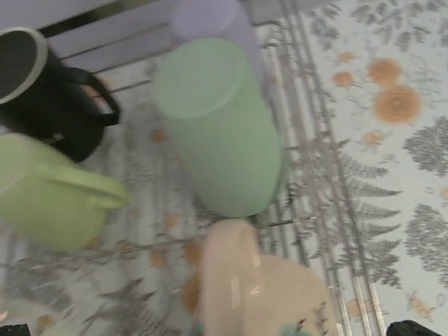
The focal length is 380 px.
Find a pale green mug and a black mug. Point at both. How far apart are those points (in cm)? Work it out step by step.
Pale green mug: pixel (52, 199), depth ≈ 30.2 cm
Black mug: pixel (19, 84), depth ≈ 30.4 cm
Offset across the image ≈ 9.8 cm
Depth offset = 30.4 - 30.2 = 0.2 cm
Distance = sqrt(offset across the image^2 + depth offset^2) = sqrt(9.8^2 + 0.2^2) = 9.8 cm
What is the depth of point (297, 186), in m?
0.349
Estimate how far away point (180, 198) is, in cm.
38.1
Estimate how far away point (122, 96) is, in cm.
45.3
